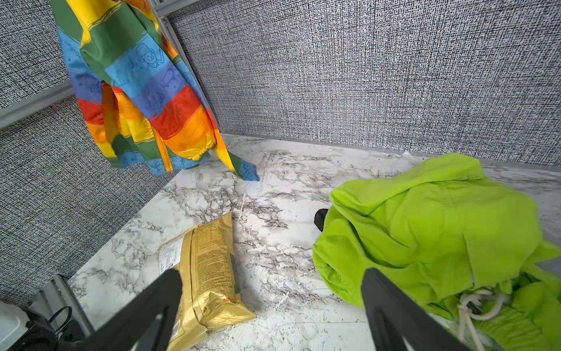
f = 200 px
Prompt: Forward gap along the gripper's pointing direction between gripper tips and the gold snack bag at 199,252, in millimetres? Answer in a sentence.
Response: The approach-axis offset between the TCP and the gold snack bag at 199,252 is 244 millimetres.

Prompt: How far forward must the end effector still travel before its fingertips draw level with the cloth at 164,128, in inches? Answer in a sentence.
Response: The cloth at 164,128 lies ahead of the gripper tips, along the gripper axis, by 14.6 inches.

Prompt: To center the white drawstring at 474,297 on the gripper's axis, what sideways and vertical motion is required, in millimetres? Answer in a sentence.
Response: It's 250 millimetres right and 154 millimetres down in the gripper's frame.

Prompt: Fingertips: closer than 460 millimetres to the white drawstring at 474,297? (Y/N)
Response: Y

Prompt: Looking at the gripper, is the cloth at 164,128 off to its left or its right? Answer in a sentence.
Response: To center on the cloth at 164,128, the arm must translate left.

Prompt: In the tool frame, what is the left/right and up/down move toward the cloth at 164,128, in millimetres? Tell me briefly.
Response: The gripper should go 236 millimetres left and 35 millimetres down.

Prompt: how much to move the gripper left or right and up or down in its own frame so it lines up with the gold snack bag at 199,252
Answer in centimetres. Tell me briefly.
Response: It's 15.5 centimetres left and 25.6 centimetres down.

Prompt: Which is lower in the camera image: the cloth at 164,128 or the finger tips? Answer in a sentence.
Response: The finger tips are lower in the camera image.

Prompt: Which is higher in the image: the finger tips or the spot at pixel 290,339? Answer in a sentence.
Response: The finger tips are higher in the image.

